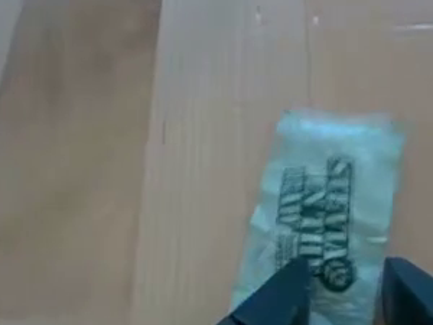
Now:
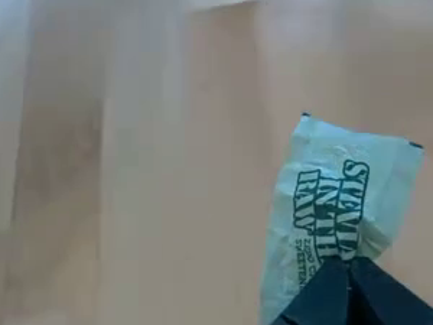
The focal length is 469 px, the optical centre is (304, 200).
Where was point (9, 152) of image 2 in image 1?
out of view
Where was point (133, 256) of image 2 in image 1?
[149, 220]
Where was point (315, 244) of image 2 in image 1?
moved
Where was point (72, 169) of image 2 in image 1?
[60, 68]
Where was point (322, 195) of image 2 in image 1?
moved
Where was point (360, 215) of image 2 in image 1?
moved
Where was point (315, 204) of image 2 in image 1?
moved
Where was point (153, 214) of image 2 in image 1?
[192, 151]
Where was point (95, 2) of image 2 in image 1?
out of view
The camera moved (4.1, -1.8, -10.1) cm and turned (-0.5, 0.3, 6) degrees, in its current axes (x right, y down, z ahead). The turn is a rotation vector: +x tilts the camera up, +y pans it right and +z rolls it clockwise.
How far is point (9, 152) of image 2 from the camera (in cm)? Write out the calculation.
Match in image 1: out of view, so can't triangulate
Depth by eye ≈ 25.4 cm
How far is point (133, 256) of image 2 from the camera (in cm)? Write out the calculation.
Match in image 1: (149, 220)
Lens distortion: small
Corrected for the turn = (149, 220) rotated by (0.5, -0.3, -6) degrees = (149, 232)
Shift in y = 232 - 256 = -24 px
Pixels from centre = 232 - 200 = 32 px
Depth = (focal length · move down - pixels from centre · move ahead) / shift = (469 · (-1.8) - 32 · (-10.1)) / (-24) = (-844.2 - (-323.2)) / (-24) = -521 / (-24) = 21.7 cm
